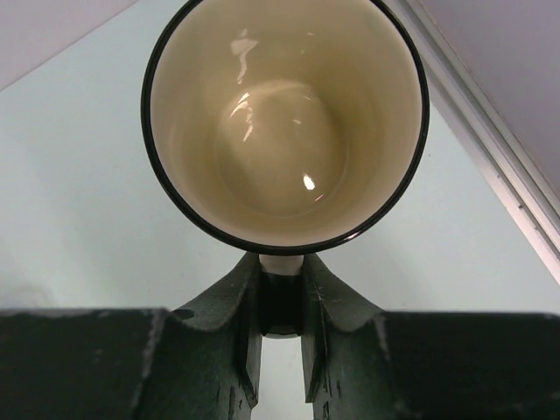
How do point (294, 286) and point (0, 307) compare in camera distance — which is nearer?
point (294, 286)

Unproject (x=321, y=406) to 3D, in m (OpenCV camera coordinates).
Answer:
(0.011, 0.056, 0.098)

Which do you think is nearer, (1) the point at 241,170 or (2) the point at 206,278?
(1) the point at 241,170

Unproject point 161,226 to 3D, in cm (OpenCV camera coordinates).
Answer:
(-12.5, 1.4, 34.9)

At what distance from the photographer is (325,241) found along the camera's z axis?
10.3 centimetres

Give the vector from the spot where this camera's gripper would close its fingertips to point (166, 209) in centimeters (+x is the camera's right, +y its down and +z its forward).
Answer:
(-11.9, -2.0, 20.1)

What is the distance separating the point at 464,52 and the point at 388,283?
253mm

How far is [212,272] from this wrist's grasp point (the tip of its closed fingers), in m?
0.212

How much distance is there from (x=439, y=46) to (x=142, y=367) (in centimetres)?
41.4

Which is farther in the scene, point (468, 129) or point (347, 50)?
point (468, 129)

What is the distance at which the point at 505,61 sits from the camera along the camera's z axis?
1.060 ft

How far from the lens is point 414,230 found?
33.8 centimetres

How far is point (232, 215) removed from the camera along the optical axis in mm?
120

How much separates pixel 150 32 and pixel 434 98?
12.09 inches

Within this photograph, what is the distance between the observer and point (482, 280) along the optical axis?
0.332m

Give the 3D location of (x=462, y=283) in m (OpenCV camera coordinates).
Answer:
(0.175, 0.070, 0.332)

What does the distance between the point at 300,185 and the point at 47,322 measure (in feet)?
0.364

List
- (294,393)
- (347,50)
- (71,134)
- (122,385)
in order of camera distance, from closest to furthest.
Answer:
1. (122,385)
2. (347,50)
3. (294,393)
4. (71,134)

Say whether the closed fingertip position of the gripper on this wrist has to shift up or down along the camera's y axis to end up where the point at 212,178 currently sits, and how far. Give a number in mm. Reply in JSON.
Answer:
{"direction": "up", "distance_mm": 30}

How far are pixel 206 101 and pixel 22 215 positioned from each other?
343 mm

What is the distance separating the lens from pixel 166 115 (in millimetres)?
109

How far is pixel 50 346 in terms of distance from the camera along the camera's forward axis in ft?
0.105

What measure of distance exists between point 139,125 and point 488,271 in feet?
1.258

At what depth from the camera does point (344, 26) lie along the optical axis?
11.3 cm

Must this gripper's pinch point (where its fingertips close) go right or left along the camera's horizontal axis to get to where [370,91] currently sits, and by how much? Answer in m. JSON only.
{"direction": "right", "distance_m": 0.032}

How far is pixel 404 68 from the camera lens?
0.106 m

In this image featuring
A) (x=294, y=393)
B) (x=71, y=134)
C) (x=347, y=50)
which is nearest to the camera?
(x=347, y=50)
